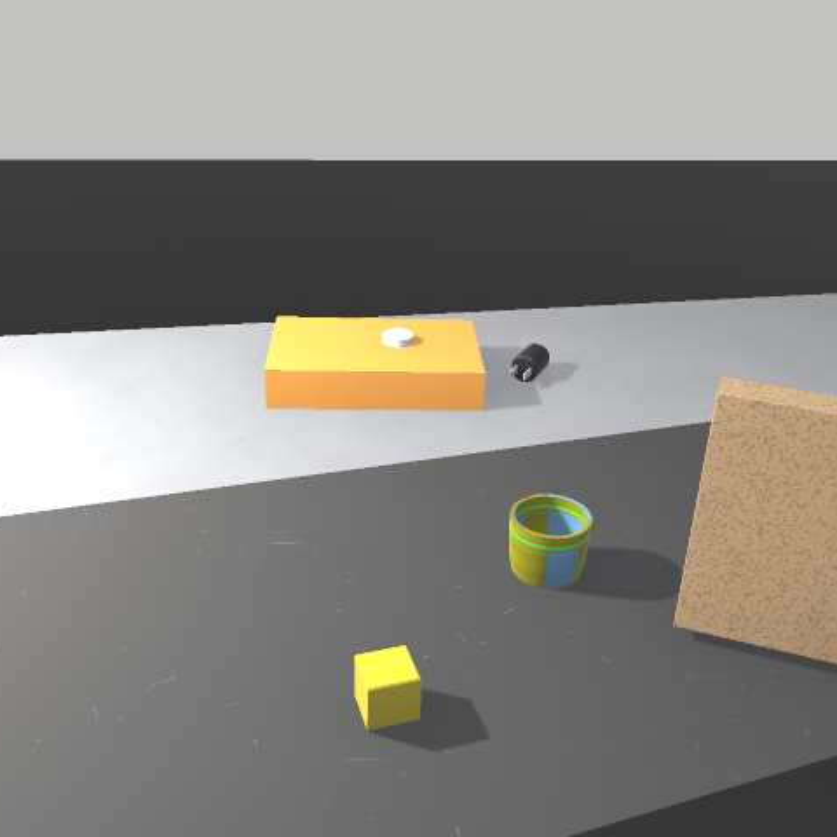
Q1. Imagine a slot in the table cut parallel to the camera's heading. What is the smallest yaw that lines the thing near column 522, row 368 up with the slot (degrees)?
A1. 26°

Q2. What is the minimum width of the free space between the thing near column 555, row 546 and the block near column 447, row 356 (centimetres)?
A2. 19.8 cm

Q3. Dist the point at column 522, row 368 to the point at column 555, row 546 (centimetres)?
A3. 30.7 cm

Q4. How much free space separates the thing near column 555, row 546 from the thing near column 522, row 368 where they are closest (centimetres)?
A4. 24.0 cm

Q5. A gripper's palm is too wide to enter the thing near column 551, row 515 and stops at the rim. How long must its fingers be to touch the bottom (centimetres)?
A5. 3.2 cm

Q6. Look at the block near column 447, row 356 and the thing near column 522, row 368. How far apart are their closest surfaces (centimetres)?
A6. 2.8 cm

